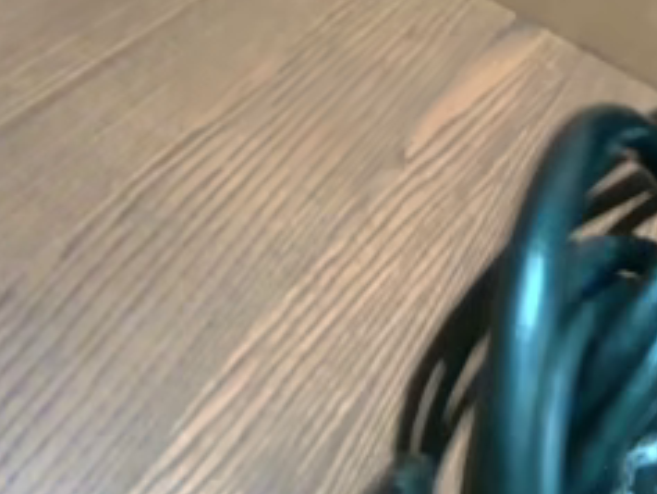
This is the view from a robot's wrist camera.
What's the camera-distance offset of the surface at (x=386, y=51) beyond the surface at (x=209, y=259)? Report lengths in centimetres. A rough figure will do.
Close to 17 cm.

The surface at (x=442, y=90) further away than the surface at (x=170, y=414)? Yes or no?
Yes.

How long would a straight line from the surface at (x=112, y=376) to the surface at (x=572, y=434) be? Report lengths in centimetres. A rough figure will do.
It's about 45 cm.

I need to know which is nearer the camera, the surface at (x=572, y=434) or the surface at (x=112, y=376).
Closer: the surface at (x=572, y=434)

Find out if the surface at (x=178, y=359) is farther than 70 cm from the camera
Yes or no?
No.

